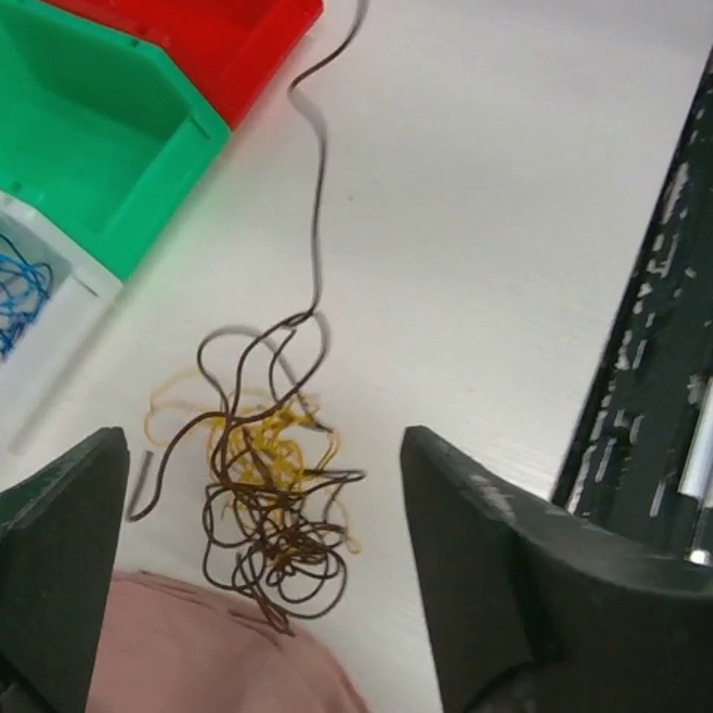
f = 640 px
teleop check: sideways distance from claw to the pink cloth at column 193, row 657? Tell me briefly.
That's 37mm to the left.
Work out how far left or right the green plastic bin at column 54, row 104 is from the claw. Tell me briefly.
152mm to the left, more or less.
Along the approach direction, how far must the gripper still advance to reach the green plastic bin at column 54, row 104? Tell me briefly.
About 354mm along the axis.
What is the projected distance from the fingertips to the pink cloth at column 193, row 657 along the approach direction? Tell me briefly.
Something like 7mm.
